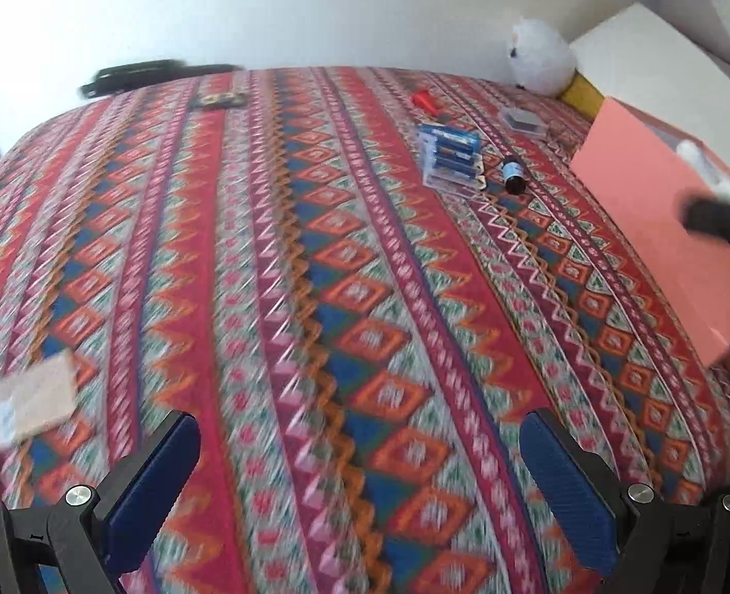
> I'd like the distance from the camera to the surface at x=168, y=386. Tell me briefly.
Roughly 145 mm from the viewpoint.
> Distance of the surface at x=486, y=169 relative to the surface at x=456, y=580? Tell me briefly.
Best guess: 348 mm.
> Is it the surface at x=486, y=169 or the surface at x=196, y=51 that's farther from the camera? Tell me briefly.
The surface at x=196, y=51, by depth.
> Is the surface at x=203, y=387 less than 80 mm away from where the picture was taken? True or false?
false
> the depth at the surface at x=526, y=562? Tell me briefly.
Looks like 112 mm.
